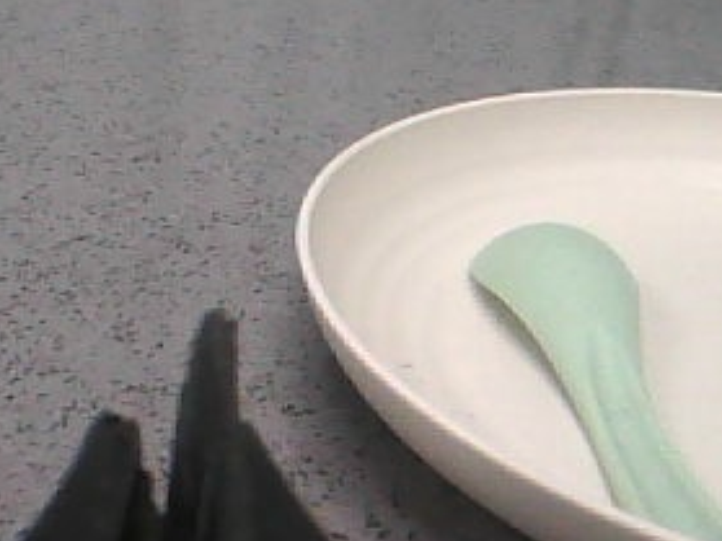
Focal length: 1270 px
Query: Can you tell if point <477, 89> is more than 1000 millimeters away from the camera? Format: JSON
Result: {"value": false}
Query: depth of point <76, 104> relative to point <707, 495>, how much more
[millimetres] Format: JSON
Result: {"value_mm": 177}
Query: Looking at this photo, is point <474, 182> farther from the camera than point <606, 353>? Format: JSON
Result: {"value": true}
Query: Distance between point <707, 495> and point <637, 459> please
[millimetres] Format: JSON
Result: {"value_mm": 14}
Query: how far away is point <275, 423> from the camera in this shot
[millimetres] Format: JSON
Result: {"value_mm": 272}
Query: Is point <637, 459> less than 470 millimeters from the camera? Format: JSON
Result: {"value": true}
